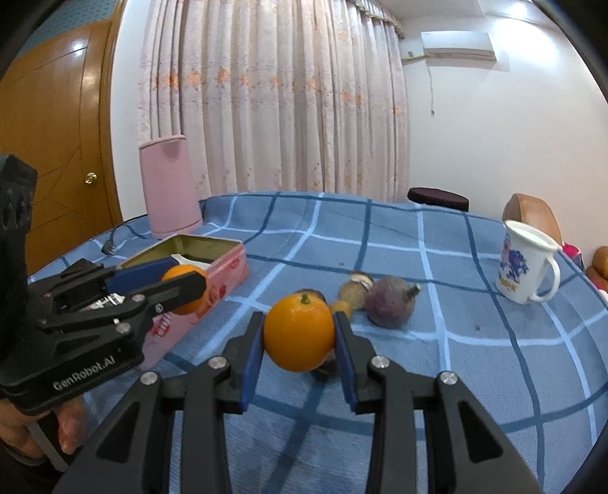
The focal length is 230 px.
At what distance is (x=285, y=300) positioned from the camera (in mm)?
109

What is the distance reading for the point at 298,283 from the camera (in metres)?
0.291

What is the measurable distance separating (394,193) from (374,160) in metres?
0.468

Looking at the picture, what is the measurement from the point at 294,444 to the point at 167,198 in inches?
19.69

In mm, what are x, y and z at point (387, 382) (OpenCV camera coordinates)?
(30, 40, 64)

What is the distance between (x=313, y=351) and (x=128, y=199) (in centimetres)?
125.3

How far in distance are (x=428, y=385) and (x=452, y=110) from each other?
271.2 centimetres

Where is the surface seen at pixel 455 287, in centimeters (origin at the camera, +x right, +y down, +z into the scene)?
(21.2, 3.6, 25.9)

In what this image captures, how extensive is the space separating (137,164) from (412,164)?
2.533m

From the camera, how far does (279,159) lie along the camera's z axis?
4.259ft

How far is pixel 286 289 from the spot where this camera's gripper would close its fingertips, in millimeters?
151

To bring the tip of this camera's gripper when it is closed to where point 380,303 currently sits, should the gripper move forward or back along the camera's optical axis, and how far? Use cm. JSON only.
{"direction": "forward", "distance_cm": 6.9}

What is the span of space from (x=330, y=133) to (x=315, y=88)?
0.346 m

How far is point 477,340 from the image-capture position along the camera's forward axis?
174 mm

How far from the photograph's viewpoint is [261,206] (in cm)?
50.8

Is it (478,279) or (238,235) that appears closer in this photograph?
(478,279)

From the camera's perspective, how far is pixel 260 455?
109 mm

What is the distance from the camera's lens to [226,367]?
7.5 centimetres

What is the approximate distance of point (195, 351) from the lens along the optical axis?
190 mm

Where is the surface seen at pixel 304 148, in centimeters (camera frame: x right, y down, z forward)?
(5.2, -73.6, 140.2)

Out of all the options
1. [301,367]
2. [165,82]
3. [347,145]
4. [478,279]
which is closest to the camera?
[301,367]

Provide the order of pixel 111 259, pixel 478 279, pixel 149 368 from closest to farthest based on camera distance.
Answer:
pixel 149 368
pixel 478 279
pixel 111 259

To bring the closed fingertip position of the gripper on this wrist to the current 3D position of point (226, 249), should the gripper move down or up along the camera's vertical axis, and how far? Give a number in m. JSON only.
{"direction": "up", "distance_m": 0.052}

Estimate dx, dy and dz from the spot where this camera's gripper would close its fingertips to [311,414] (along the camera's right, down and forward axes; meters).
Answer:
(0.009, 0.072, 0.009)

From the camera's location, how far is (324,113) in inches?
53.70

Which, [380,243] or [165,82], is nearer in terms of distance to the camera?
[380,243]

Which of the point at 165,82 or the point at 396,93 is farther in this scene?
the point at 396,93
